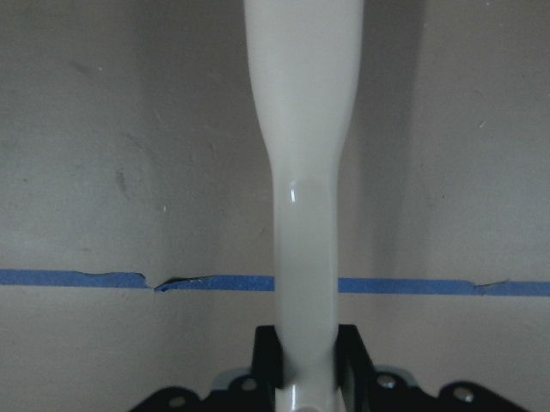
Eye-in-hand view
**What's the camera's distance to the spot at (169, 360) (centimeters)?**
24.5 cm.

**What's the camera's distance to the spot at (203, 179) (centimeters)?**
20.9 cm.

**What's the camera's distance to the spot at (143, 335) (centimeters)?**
23.8 cm.

